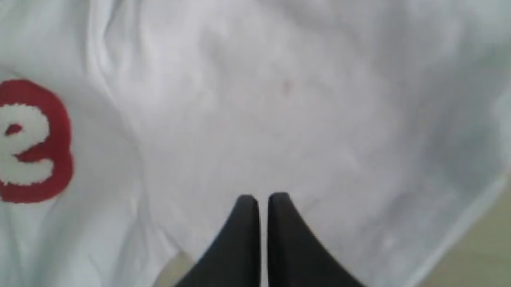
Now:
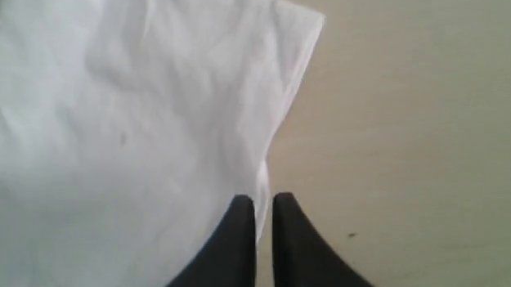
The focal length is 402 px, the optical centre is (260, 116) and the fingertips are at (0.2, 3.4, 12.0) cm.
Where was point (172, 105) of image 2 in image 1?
[372, 57]
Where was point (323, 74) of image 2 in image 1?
out of view
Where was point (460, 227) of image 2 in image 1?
out of view
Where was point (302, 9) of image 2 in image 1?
out of view
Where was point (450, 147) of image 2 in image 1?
out of view
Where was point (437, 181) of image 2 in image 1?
out of view
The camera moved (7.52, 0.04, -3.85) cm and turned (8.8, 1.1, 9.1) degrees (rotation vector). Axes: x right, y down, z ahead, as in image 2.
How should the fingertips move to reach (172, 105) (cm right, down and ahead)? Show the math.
In image 1: (372, 57)
Lens distortion: small
With the camera's turn undone = (372, 57) rotated by (-8.8, -1.1, -9.1) degrees = (357, 103)
Parallax in x = 357 - 172 = 185 px
Pixels from centre = 357 - 260 = 97 px
Depth = (focal length * move right - pixels from centre * move ahead) / parallax = (402 * 7.52 - 97 * (-3.85)) / 185 = (3023.04 - (-373.45)) / 185 = 3396.49 / 185 = 18.4 cm
Right of the camera = (x - centre x) * depth / focal length = (172 - 260) * 18.4 / 402 = -4.0 cm
Down from the camera = (y - centre y) * depth / focal length = (105 - 116) * 18.4 / 402 = -0.5 cm
Offset = (right, down, depth) - fingertips = (-4.0, -0.5, 18.4) - (0.2, 3.4, 12.0) = (-4.2, -3.9, 6.4) cm
Is that point where the fingertips would close? no
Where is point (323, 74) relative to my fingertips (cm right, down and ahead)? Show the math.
In image 1: out of view, so can't triangulate
Depth: about 15.6 cm
Right of the camera = (x - centre x) * depth / focal length = (323 - 260) * 15.6 / 402 = 2.4 cm
Down from the camera = (y - centre y) * depth / focal length = (74 - 116) * 15.6 / 402 = -1.6 cm
Offset = (right, down, depth) - fingertips = (2.4, -1.6, 15.6) - (0.2, 3.4, 12.0) = (2.2, -5.0, 3.6) cm
Is that point where the fingertips would close? no
